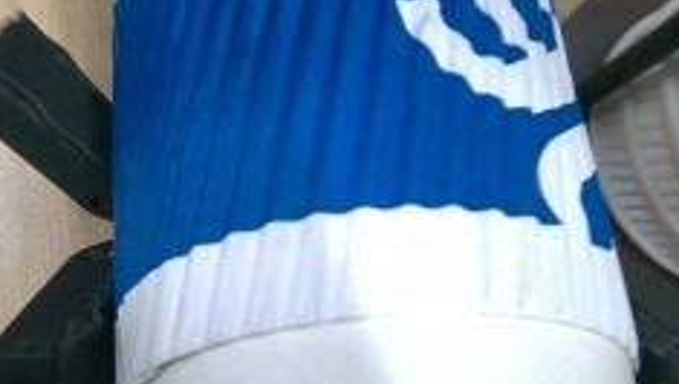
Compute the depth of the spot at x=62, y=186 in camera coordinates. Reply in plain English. 10.8 centimeters, roughly.
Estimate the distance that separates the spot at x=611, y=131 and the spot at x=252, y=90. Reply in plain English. Close to 12.2 centimeters.
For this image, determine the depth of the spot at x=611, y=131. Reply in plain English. About 15.8 centimeters.
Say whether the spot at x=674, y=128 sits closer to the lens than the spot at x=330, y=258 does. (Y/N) N
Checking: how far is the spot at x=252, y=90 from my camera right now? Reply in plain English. I'd estimate 6.0 centimeters.
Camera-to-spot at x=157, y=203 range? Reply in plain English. 6.3 centimeters, roughly.
